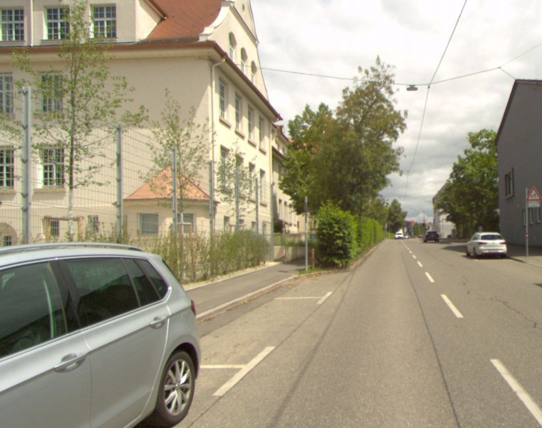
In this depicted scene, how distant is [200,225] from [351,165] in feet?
27.0

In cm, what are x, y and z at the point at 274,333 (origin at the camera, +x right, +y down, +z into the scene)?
(8, 218, 797)

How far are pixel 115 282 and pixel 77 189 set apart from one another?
25.1 feet

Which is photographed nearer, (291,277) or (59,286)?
(59,286)

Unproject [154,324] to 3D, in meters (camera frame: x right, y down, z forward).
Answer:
(-0.94, 0.94, 3.98)

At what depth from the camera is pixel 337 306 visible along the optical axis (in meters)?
10.4

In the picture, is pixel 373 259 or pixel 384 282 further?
pixel 373 259

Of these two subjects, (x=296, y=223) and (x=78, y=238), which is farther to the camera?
(x=296, y=223)

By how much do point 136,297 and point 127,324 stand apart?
345 mm

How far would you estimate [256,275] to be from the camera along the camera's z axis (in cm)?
1733

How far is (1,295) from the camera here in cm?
290

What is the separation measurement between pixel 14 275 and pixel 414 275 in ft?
49.1

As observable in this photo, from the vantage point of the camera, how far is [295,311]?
10117mm

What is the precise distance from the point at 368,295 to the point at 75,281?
9.48m

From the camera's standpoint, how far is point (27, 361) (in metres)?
2.87

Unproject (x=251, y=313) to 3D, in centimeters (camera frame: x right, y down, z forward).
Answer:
(-42, 230, 1026)

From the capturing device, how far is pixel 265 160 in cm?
3392

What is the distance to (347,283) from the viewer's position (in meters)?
14.7

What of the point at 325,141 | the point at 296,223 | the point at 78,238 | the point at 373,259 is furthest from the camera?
the point at 296,223

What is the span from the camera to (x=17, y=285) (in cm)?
301

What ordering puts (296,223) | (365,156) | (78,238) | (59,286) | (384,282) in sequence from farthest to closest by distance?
(296,223), (365,156), (384,282), (78,238), (59,286)

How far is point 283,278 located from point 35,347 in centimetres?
1409

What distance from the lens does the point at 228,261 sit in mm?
16286
